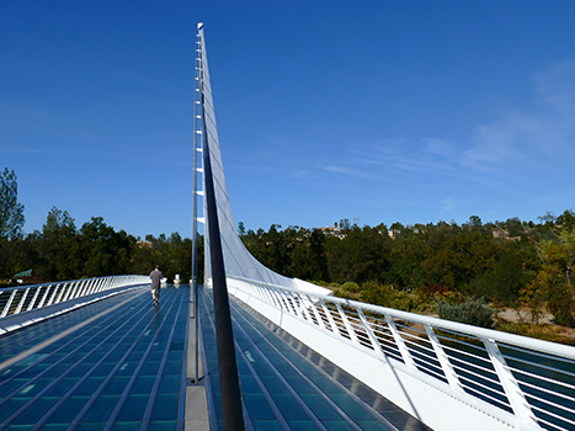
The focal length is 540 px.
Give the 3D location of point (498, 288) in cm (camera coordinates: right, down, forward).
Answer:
(2133, 747, 5752)

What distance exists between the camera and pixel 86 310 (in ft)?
61.2

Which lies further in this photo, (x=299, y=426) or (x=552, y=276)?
(x=552, y=276)

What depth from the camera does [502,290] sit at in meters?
57.2

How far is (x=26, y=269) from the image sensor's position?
73.7 m

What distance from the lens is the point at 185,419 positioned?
4.97 meters

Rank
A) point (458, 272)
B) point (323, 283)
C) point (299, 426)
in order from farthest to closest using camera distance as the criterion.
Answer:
point (458, 272) → point (323, 283) → point (299, 426)

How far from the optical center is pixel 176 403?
5.60 meters

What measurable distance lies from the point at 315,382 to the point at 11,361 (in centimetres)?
467

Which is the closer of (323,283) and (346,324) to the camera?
(346,324)

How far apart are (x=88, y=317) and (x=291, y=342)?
8.18m

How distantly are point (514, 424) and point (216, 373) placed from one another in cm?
418

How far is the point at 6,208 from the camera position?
217 ft

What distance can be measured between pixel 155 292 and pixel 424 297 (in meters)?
40.7

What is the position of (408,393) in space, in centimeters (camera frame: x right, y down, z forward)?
(117, 175, 551)

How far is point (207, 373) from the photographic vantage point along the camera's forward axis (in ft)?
23.7

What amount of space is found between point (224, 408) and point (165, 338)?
10.0m

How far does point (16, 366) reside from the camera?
25.0 feet

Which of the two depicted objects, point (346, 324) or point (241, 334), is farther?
point (241, 334)

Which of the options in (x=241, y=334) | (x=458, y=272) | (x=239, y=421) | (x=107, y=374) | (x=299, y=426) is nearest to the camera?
(x=239, y=421)

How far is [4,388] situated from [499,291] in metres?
57.1

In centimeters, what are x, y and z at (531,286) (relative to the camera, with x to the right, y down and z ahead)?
(2338, 682, 5465)

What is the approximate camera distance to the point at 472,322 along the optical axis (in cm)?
3677
